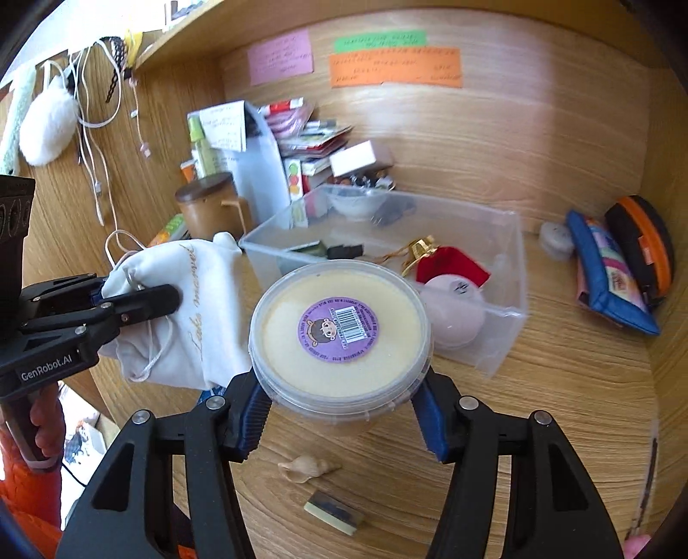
Input: Now find how far the eraser-like block at (335, 511) is from the point at (352, 332).
1. 0.115 meters
2. 0.036 meters
3. 0.020 meters
4. 0.064 meters
Output: 1
Input: How far is the eraser-like block at (335, 511) from where the picture was taken?
1. 0.053 meters
2. 0.234 meters
3. 0.111 meters
Output: 3
Input: Of the small shell at (305, 468) and the point at (438, 238), which lies nearer to the camera?
1. the small shell at (305, 468)
2. the point at (438, 238)
Output: 1
Input: Give me the depth of the point at (338, 453).
1. 0.328 meters
2. 0.161 meters
3. 0.079 meters
Output: 2
Input: How far off is the small shell at (305, 468) from the point at (494, 265)?
1. 0.285 meters
2. 0.201 meters
Output: 1
Input: Distance between the point at (438, 238) and the point at (397, 283) please
1. 0.234 meters
2. 0.112 meters
Output: 1
Input: How far into the scene is the point at (494, 265), counting from the camera?
1. 0.196 meters
2. 0.392 meters
3. 0.139 meters
4. 0.278 meters
Output: 4
Input: Tell me how far into the scene the point at (124, 388) sits, measured from the camera.
1. 0.204 meters
2. 0.145 meters
Output: 1
